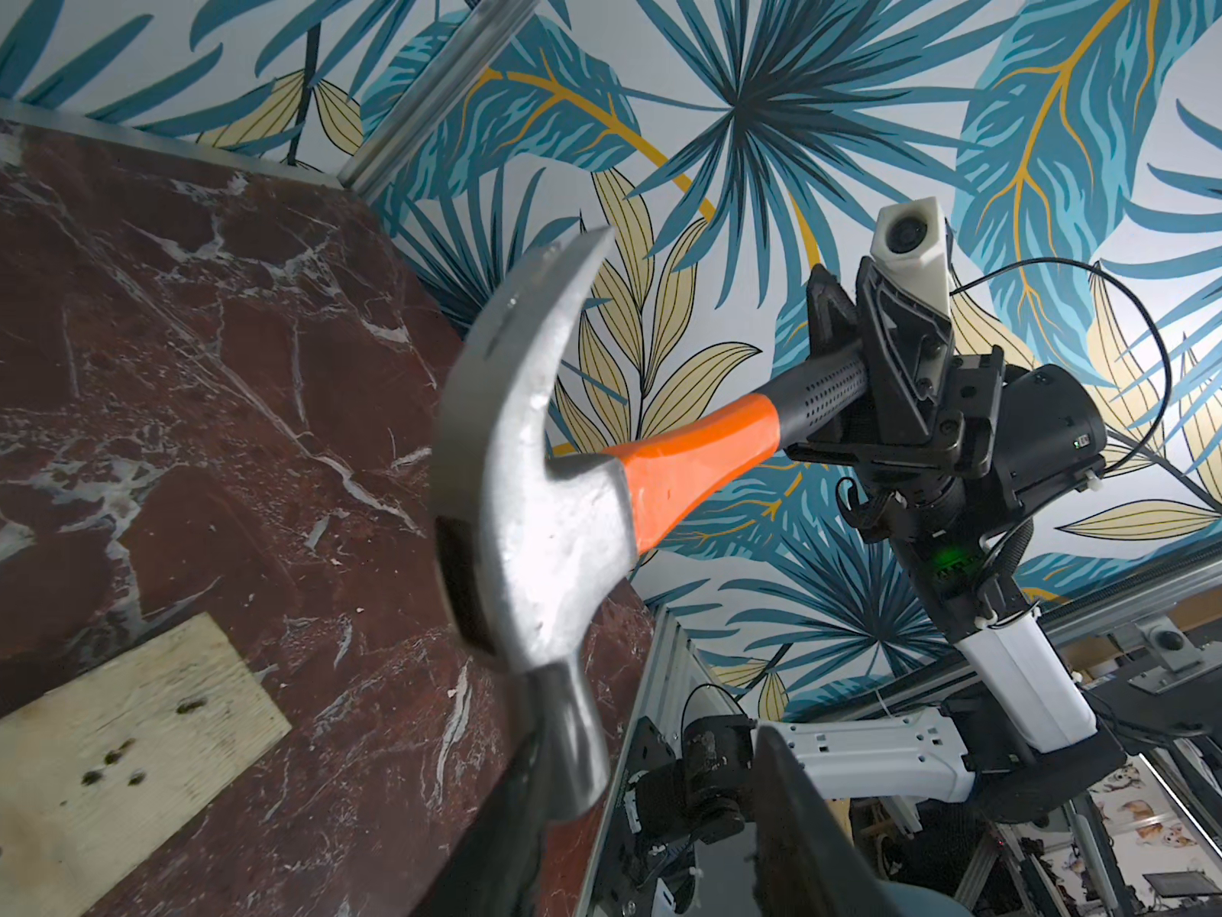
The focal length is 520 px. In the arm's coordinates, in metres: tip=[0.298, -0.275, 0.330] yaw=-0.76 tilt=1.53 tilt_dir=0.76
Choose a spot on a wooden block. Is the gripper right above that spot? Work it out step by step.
Wooden block: at (79, 781)
Where the gripper would land: below the picture
Offset right in the picture ≈ -0.044 m
Offset up in the picture ≈ 0.067 m
Picture right, in the arm's axes = (cos(yaw), sin(yaw)) = (cos(-0.76), sin(-0.76)) = (0.725, -0.689)
Picture up, in the arm's axes = (-sin(yaw), cos(yaw)) = (0.689, 0.725)
Move = offset right × picture right + offset up × picture up = -0.044 × (0.725, -0.689) + 0.067 × (0.689, 0.725) = (0.014, 0.079) m
Goal = tip + move = (0.298, -0.275) + (0.014, 0.079) = (0.312, -0.196) m
Distance to move = √(0.014² + 0.079²) = 0.080 m
Lined up (within 0.02 m)? 0.080 ≥ 0.02, so no
